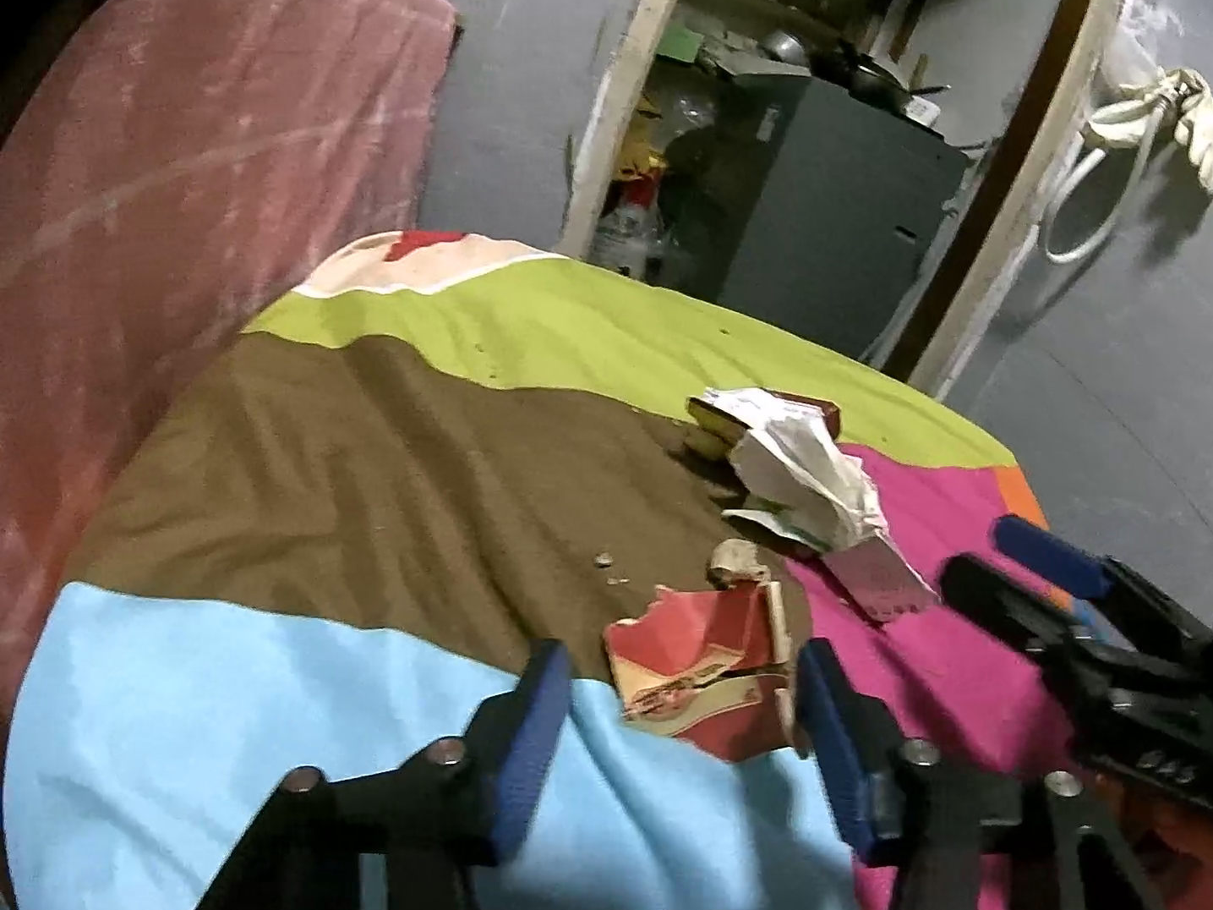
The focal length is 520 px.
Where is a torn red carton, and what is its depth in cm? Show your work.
Pixel: (707, 685)
Opposite edges: (615, 679), (781, 667)
Size in pixels = √((781 - 615)² + (679 - 667)²) = 166 px
Physical size ≈ 4.3 cm
Distance from the camera = focal length × physical size / size in pixels = 520 × 4.3 / 166 = 13.5 cm
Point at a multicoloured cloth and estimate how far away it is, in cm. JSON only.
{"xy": [297, 490], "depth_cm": 13.4}
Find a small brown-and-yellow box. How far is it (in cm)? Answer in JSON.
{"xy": [719, 423], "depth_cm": 20.4}
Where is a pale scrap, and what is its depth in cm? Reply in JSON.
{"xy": [736, 560], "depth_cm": 17.1}
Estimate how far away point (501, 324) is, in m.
0.252
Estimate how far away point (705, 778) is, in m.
0.114
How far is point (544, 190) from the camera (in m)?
0.586
